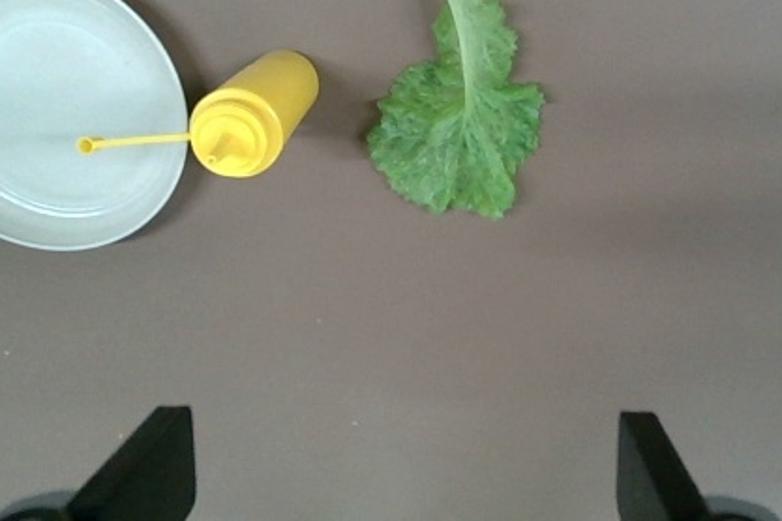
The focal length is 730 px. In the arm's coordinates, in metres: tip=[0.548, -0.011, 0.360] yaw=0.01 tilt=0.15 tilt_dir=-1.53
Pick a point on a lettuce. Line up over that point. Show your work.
Lettuce: pixel (460, 111)
Going straight down, the gripper lands at: (435, 118)
Offset right in the image ≈ 0.017 m
Offset up in the image ≈ 0.005 m
Image right, in the arm's axes = (cos(yaw), sin(yaw)) = (cos(0.01), sin(0.01)) = (1.000, 0.010)
Image up, in the arm's axes = (-sin(yaw), cos(yaw)) = (-0.010, 1.000)
Move = offset right × image right + offset up × image up = 0.017 × (1.000, 0.010) + 0.005 × (-0.010, 1.000) = (0.017, 0.005) m
New position = tip + move = (0.548, -0.011) + (0.017, 0.005) = (0.565, -0.006) m
Distance to move = √(0.017² + 0.005²) = 0.018 m
Lined up before the move (within 0.02 m)? 0.018 < 0.02, so yes
